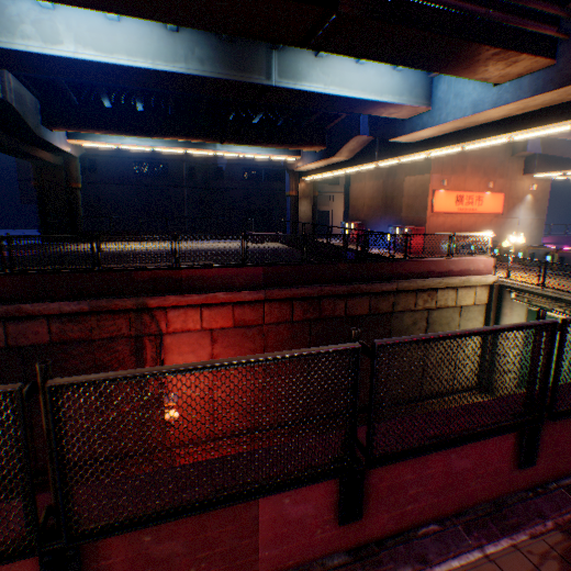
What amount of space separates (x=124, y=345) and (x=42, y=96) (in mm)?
16634

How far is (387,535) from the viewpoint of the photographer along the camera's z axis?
370 cm

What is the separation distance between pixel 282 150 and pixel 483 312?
2057 cm

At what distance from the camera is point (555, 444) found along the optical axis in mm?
4290

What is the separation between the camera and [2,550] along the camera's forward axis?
2.40 metres

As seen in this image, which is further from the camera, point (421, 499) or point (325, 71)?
point (325, 71)

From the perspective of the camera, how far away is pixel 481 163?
2557cm

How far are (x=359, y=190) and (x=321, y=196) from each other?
50.4 ft

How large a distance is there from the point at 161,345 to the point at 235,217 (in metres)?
35.3

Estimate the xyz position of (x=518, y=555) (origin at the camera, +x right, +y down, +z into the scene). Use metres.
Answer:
(2.33, 2.68, 3.52)

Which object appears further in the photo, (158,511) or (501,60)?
(501,60)

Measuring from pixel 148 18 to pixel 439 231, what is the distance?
22923 millimetres

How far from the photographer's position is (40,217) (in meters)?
29.9

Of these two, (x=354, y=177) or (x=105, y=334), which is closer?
(x=105, y=334)

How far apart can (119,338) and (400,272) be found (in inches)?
465

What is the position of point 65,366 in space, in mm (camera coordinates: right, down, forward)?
(-7448, 2702, 12359)

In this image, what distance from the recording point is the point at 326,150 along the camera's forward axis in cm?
2532

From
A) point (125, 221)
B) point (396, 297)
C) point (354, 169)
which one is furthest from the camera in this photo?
point (125, 221)

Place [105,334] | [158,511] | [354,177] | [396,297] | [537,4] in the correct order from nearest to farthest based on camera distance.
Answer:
[158,511] < [537,4] < [105,334] < [396,297] < [354,177]

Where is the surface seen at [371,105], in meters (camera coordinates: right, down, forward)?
(3.77, -7.84, 14.85)

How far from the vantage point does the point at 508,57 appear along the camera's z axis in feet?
32.0

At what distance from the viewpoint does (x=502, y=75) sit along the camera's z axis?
36.3ft

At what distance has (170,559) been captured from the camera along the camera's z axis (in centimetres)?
298
